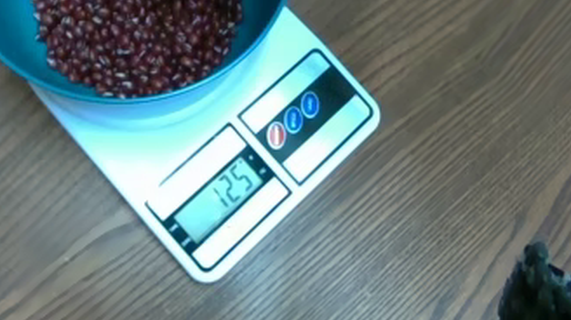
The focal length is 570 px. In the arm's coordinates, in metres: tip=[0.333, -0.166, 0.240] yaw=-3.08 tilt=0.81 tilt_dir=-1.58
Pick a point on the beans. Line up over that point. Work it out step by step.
Beans: pixel (127, 32)
Where the gripper would land: (211, 288)
Offset right in the picture ~ -0.050 m
Offset up in the picture ~ 0.131 m
Picture right, in the arm's axes = (cos(yaw), sin(yaw)) = (cos(-3.08), sin(-3.08)) = (-0.998, -0.062)
Picture up, in the arm's axes = (-sin(yaw), cos(yaw)) = (0.062, -0.998)
Move = offset right * picture right + offset up * picture up = -0.050 * (-0.998, -0.062) + 0.131 * (0.062, -0.998) = (0.058, -0.128) m
Goal = tip + move = (0.333, -0.166) + (0.058, -0.128) = (0.391, -0.294) m
Distance to move = sqrt(0.058**2 + (-0.128)**2) = 0.141 m
Lined up to begin with (within 0.02 m)? 0.141 >= 0.02, so no
